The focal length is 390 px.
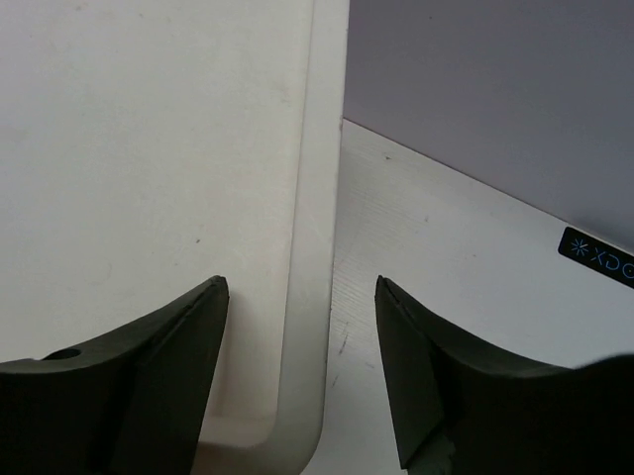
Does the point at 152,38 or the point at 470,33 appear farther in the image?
the point at 470,33

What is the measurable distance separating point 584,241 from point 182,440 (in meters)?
0.454

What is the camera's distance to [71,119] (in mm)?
178

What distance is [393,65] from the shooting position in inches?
13.13

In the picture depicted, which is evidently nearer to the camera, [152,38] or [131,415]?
[131,415]

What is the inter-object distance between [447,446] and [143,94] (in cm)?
18.6

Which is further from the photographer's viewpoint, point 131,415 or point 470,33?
point 470,33

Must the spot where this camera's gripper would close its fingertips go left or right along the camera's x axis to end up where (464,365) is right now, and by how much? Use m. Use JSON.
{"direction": "right", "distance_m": 0.033}

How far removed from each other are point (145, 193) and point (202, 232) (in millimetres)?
32

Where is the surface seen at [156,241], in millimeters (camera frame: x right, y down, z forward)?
(-68, -1, 164)

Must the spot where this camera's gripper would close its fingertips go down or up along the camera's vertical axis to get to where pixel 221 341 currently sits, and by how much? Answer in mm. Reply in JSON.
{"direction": "down", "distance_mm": 22}

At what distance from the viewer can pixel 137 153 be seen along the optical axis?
0.174 metres

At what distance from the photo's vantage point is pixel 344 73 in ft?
0.470

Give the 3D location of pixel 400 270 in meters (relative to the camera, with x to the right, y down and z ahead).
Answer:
(0.087, 0.029, 0.406)

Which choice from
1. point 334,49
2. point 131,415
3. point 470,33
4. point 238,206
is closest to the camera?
point 131,415

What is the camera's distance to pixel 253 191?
169 mm

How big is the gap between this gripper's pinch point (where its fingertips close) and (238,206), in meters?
0.046

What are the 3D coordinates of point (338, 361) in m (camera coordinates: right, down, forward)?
(0.021, 0.118, 0.385)

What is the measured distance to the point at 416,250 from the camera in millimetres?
411

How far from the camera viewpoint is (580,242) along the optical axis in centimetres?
41.5

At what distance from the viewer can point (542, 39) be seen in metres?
0.252

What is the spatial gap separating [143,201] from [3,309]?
0.234 ft

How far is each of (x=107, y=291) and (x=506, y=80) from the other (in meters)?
0.304

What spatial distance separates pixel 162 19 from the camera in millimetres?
190

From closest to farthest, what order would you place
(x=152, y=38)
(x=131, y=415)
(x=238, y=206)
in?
(x=131, y=415), (x=238, y=206), (x=152, y=38)

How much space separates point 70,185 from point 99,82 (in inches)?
2.07

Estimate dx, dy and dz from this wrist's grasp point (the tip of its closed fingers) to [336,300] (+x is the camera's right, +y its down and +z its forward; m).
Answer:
(0.026, 0.042, 0.250)
